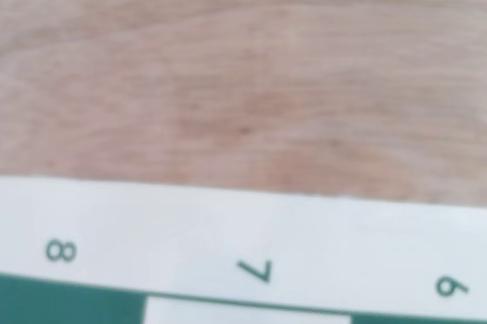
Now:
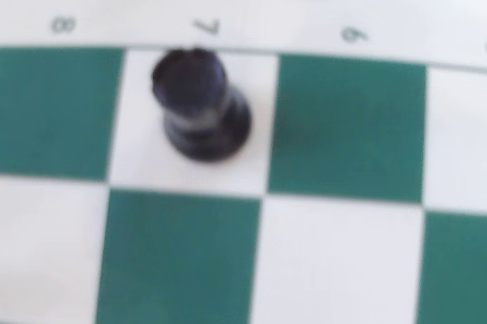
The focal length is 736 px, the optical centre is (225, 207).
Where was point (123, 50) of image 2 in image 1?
[141, 296]
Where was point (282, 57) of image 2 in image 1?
[356, 319]
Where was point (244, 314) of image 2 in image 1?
out of view
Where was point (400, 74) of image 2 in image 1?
out of view
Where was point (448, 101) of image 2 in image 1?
out of view
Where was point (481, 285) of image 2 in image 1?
out of view
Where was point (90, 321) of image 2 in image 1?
out of view
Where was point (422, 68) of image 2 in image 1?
out of view
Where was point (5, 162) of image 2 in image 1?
out of view
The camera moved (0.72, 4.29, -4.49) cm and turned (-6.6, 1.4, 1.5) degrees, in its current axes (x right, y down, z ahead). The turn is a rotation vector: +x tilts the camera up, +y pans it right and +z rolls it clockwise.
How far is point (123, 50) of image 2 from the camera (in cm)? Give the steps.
Same point in image 1: (141, 296)
Lens distortion: too large to triangulate
Depth ≈ 18.6 cm
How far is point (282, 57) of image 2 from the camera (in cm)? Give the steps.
Same point in image 1: (356, 319)
Lens distortion: small
With the camera's turn undone = (356, 319) rotated by (6.6, -1.4, -1.5) degrees = (338, 230)
Parallax in y = 230 - 57 = 173 px
Pixels from centre = 230 - 207 = 23 px
Depth = (focal length × move down - pixels from centre × move ahead) / parallax = (736 × 4.29 - 23 × (-4.49)) / 173 = (3157.44 - (-103.27)) / 173 = 3260.71 / 173 = 18.8 cm
